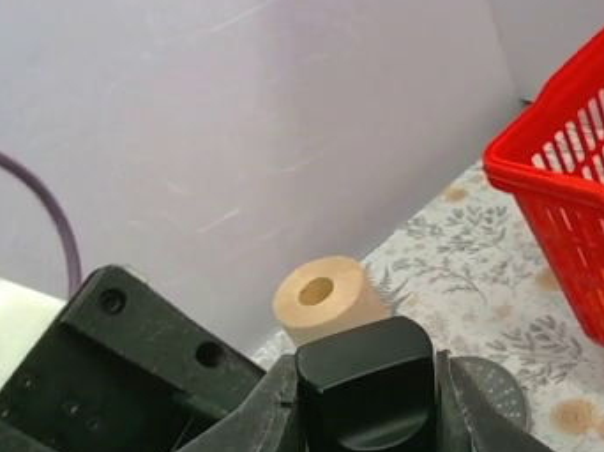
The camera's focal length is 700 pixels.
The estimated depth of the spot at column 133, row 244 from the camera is 80.8 centimetres.
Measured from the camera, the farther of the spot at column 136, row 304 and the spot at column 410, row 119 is the spot at column 410, row 119.
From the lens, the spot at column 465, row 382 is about 12.2 centimetres away.
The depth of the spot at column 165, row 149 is 79.4 centimetres.
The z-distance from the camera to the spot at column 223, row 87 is 80.5 centimetres.
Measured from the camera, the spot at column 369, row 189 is 94.8 centimetres away.
